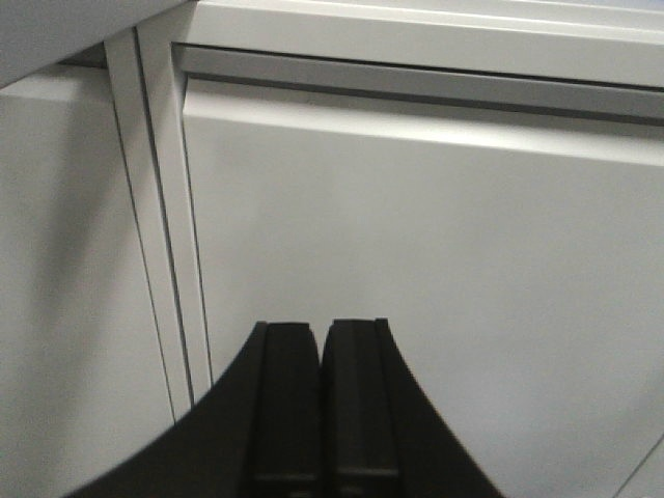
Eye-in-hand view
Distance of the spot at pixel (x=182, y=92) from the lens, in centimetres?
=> 34.0 cm
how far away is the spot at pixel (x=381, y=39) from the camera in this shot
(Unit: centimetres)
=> 29.4 cm
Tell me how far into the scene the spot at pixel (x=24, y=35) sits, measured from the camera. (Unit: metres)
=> 0.184 m
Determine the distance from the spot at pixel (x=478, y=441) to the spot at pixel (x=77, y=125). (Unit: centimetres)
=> 45.3 cm
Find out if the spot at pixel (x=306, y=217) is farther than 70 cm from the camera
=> nope
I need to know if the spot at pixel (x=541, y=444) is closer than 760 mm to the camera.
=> yep
